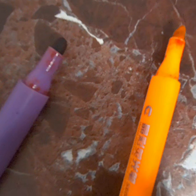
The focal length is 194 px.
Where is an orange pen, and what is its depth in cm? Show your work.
Position in the image: (145, 154)
Edge pixels: (131, 151), (160, 159)
Size in the image = √((160 − 131)² + (159 − 151)²) = 30 px
Actual size ≈ 1.5 cm
Depth = focal length × actual size / size in the image = 194 × 1.5 / 30 = 9.7 cm
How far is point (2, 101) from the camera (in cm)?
9.9
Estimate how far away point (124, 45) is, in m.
0.103
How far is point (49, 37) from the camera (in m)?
0.100
